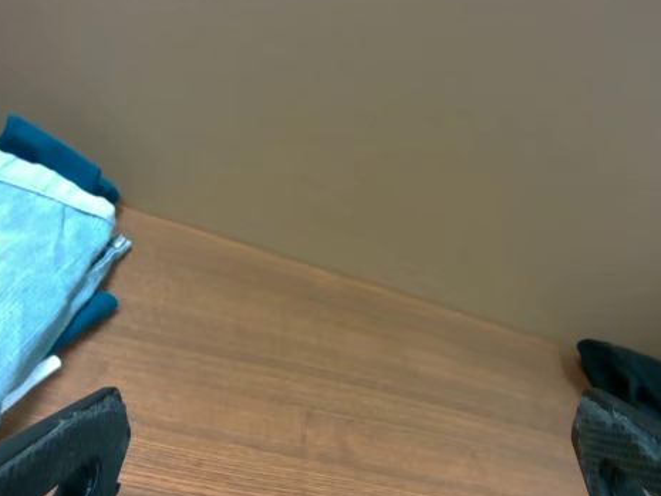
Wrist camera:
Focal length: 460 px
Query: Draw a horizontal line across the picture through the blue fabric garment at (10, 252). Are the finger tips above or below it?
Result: below
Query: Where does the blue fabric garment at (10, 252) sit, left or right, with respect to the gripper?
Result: left
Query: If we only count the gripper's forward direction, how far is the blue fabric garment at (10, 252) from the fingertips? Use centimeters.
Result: 26.6 cm
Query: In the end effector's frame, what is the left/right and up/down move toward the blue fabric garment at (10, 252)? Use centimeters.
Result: left 28.5 cm / down 9.6 cm
